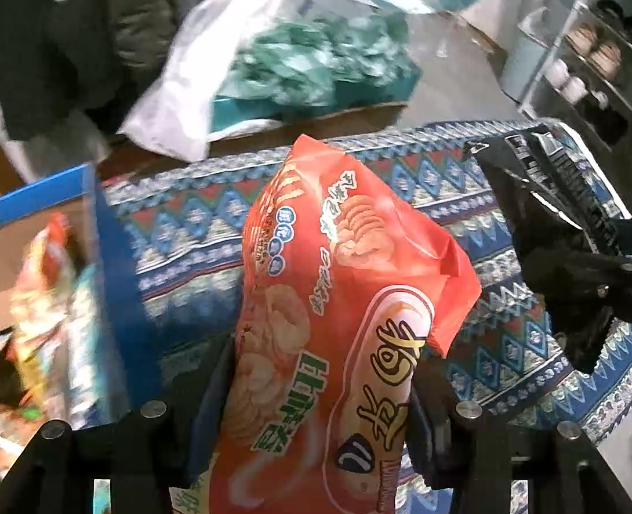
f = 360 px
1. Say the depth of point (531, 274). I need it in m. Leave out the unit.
0.129
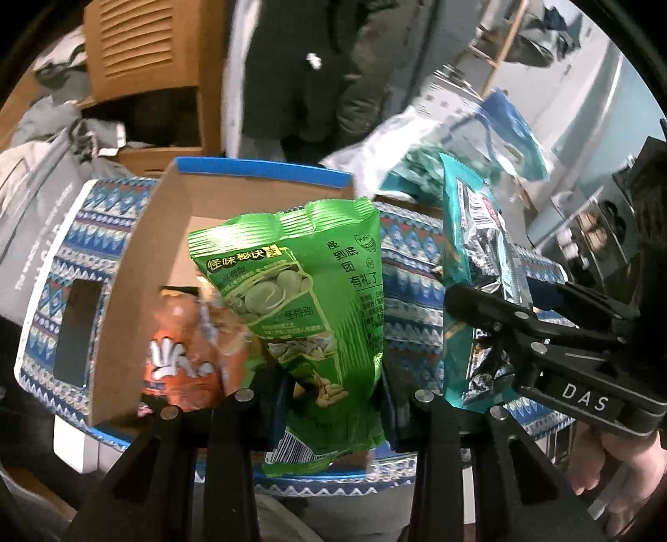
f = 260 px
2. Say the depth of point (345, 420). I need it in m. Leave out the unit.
0.095
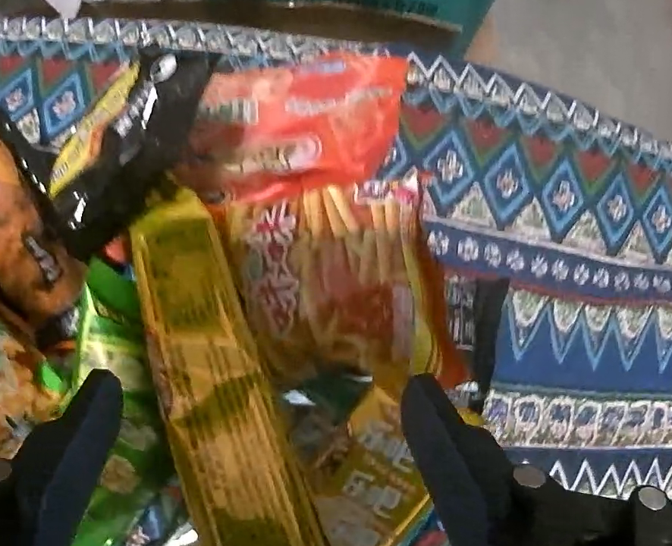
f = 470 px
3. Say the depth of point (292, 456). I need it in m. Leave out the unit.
0.119
